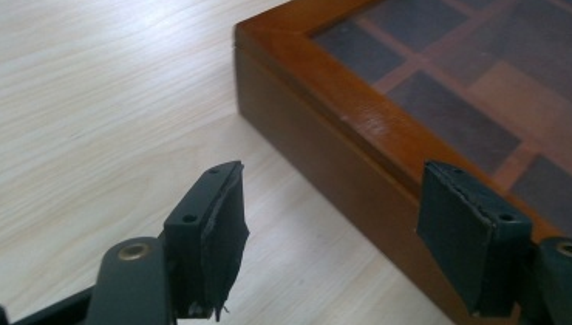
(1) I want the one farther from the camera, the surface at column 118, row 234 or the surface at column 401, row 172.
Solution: The surface at column 118, row 234
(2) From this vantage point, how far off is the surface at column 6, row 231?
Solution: Approximately 16.3 centimeters
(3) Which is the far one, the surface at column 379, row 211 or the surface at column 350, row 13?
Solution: The surface at column 350, row 13
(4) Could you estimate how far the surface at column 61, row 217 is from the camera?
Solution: Approximately 16.8 centimeters
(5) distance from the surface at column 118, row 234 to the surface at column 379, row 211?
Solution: Approximately 12.6 centimeters
